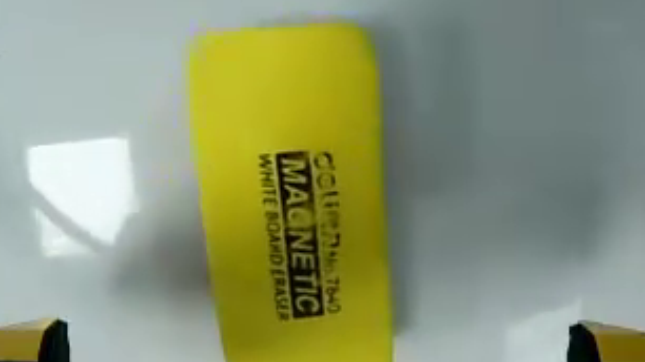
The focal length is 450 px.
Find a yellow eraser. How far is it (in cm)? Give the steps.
Location: (287, 102)
Edges: (202, 223), (383, 210)
Span in the image = sqrt((383 - 202)^2 + (223 - 210)^2) = 181 px
True span ≈ 4.7 cm
Depth = focal length * true span / span in the image = 450 * 4.7 / 181 = 11.7 cm
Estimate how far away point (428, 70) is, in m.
0.141
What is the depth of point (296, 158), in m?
0.111
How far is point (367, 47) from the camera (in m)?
0.113
